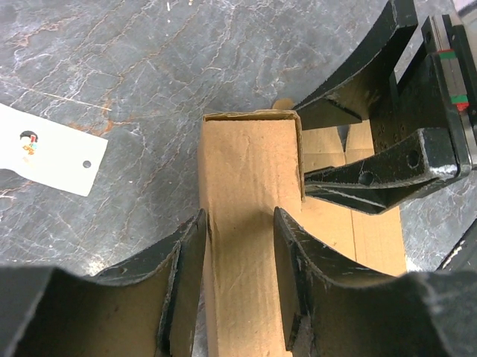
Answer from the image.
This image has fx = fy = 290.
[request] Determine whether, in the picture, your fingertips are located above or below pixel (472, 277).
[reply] The fingertips appear above pixel (472, 277) in the picture.
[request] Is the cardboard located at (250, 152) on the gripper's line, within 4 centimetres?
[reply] Yes
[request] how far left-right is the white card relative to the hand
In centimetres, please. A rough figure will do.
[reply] That's 13 centimetres left.
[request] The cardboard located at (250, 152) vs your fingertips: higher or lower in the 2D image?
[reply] In the 2D image, the cardboard located at (250, 152) appears higher than the fingertips.
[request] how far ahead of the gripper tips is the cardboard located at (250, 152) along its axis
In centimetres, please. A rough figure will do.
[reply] About 3 centimetres along the axis.
